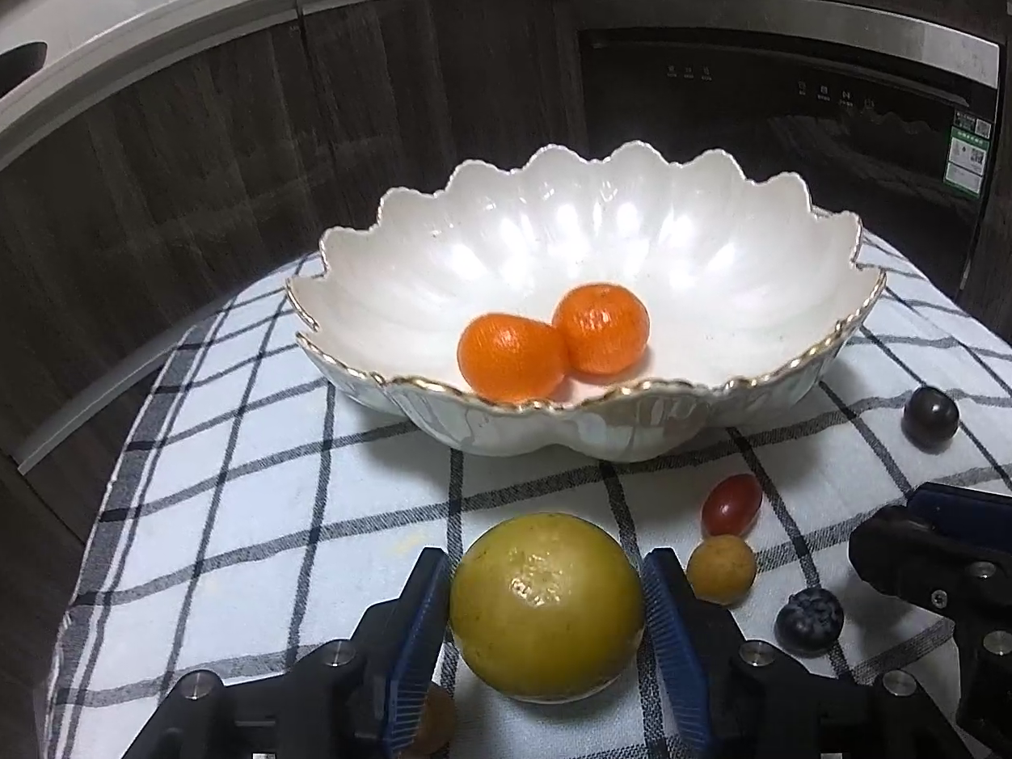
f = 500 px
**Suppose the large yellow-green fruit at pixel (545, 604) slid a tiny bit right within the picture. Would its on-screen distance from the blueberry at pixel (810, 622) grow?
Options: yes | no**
no

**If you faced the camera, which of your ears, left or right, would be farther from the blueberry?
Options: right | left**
right

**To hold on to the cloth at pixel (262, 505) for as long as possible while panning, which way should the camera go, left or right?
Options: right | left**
left

